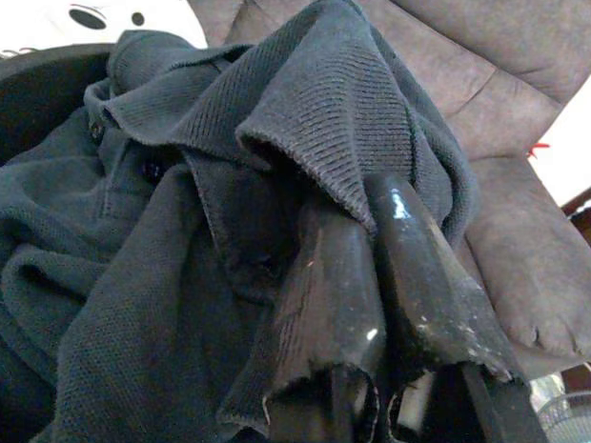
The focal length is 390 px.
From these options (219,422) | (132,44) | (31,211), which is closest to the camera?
(219,422)

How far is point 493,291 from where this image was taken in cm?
81.6

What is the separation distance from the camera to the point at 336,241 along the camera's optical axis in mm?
62

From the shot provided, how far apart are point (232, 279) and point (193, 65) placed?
89 mm

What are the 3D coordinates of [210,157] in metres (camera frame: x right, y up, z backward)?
(-0.023, 0.017, -0.104)

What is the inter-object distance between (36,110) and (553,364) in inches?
37.81

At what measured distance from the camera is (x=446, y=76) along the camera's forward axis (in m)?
0.93

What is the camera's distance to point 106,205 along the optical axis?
0.14m

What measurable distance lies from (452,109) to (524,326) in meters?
0.53

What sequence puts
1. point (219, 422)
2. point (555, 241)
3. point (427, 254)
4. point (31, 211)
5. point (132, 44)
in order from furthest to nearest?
point (555, 241) → point (132, 44) → point (31, 211) → point (219, 422) → point (427, 254)

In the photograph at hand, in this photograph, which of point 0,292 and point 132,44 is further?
point 132,44

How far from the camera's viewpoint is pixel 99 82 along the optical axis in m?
0.21

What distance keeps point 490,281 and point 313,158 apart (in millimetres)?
877

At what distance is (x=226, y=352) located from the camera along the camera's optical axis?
3.76 inches

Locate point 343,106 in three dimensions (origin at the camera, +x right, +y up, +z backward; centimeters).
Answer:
(1.0, 2.4, -8.1)

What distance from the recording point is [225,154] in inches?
4.09

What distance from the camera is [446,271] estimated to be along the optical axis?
0.06 metres

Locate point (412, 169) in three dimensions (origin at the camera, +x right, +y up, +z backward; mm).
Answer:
(31, 14, -101)

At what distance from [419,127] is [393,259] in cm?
5.8

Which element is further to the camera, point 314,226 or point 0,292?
point 0,292

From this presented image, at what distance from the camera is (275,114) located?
7.3cm

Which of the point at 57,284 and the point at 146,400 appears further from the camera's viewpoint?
the point at 57,284

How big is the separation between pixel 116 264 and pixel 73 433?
0.115 feet
